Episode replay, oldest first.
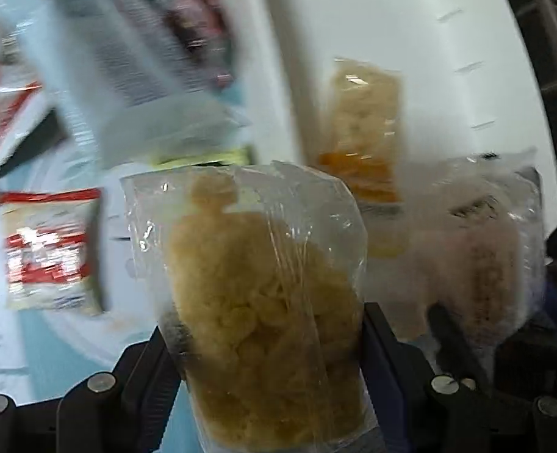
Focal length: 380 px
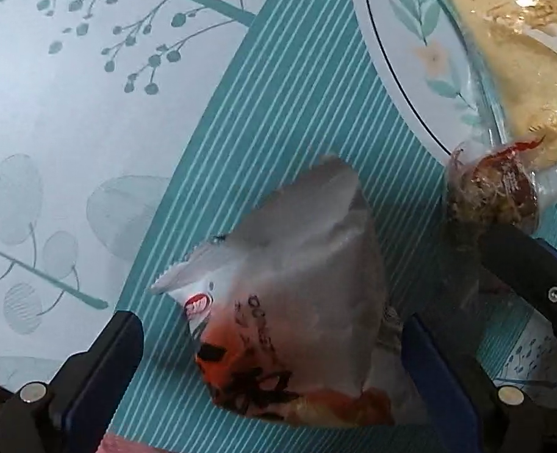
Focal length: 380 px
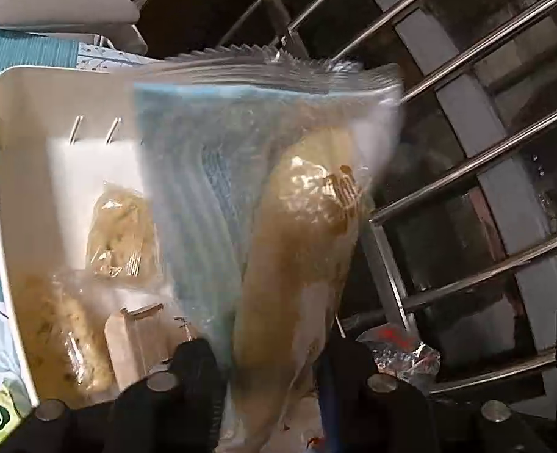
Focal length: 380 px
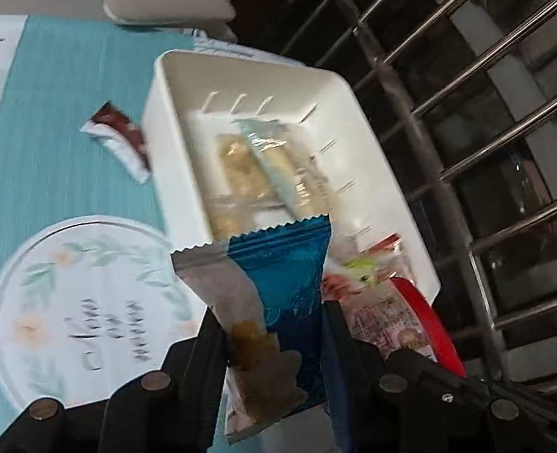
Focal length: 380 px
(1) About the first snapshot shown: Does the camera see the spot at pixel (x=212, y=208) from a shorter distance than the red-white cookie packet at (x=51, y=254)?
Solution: yep
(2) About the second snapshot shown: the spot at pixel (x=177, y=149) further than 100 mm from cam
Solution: yep
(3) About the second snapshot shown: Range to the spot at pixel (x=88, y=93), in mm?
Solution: 124
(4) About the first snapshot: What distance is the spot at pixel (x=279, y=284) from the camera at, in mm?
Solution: 98
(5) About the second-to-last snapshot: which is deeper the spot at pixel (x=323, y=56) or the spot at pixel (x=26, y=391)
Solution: spot at pixel (x=323, y=56)
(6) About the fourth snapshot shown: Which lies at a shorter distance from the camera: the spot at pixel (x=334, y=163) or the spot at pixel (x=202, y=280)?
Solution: spot at pixel (x=202, y=280)
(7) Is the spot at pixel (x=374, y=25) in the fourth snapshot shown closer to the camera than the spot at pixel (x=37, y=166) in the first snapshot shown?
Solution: nope
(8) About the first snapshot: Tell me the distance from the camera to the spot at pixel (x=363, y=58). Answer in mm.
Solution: 307
